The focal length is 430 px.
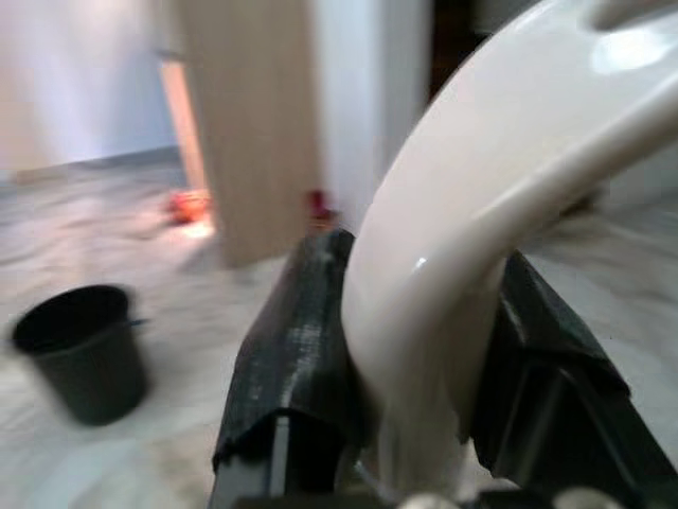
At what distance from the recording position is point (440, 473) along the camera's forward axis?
0.236 feet

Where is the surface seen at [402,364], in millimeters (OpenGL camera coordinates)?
(8, -15, -55)

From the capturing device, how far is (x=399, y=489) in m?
0.07

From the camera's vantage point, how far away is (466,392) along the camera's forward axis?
0.06 metres

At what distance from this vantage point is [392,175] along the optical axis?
0.06m

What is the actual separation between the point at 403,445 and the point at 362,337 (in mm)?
21

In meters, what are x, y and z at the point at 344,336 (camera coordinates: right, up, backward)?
(0.001, -0.013, -0.060)

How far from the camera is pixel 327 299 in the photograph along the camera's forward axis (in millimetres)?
63

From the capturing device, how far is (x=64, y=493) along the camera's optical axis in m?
0.84

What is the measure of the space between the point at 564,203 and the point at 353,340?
33 millimetres

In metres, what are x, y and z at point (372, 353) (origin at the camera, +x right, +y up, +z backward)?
(0.004, -0.014, -0.056)

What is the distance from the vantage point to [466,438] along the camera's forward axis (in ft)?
0.24

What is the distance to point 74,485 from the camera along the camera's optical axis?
85.3cm

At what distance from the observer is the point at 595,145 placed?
1.94 inches
